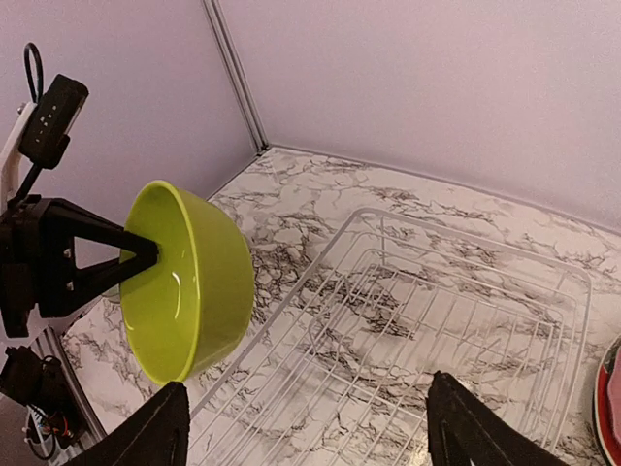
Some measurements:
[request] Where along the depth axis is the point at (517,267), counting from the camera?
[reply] It's 424 millimeters away.
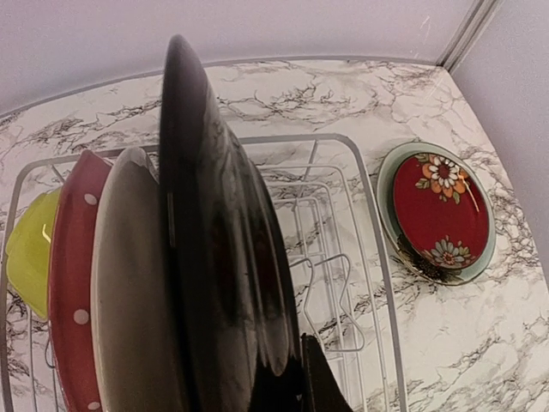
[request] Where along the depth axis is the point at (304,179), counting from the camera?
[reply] It's 353 millimeters away.
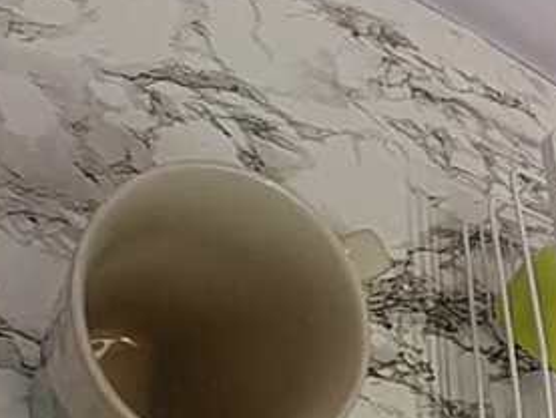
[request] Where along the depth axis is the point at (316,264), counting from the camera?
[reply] It's 220 millimeters away.
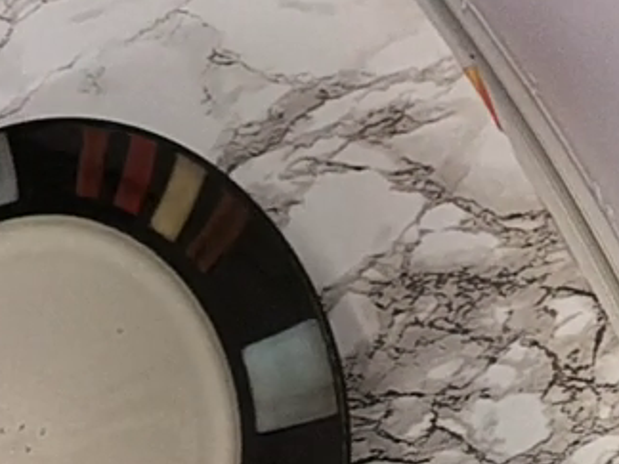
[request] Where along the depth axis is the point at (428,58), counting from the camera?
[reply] It's 274 millimeters away.
